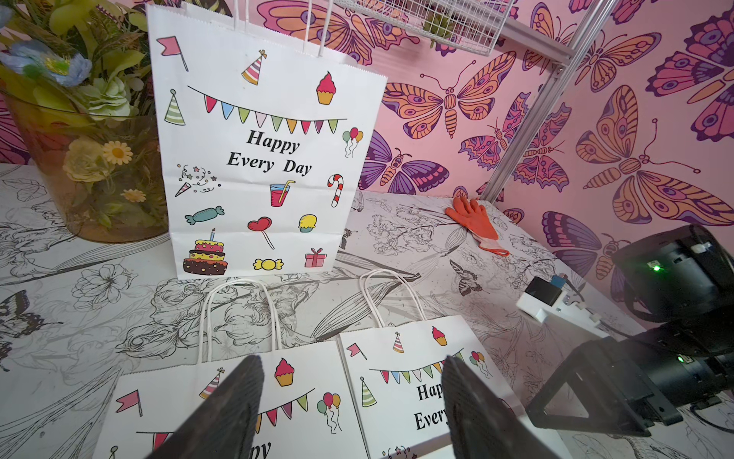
(1) Would the gripper still be short of the bag at (266, 129) after advancing 120 mm in the direction it points? Write 1 for yes and 0 for no.
Solution: 1
(2) For alignment with the bag at (266, 129), what lateral step should the arm take? In mm, please. Answer in a sentence.
Solution: For the fingers to line up with the bag at (266, 129), the hand should shift 88 mm to the left.
(3) Need the vertical delta between the gripper's pointing axis and the bag at (266, 129) in gripper coordinates. In mm, please. Answer in a sentence.
Solution: In the gripper frame, the vertical correction needed to align with the bag at (266, 129) is 51 mm up.
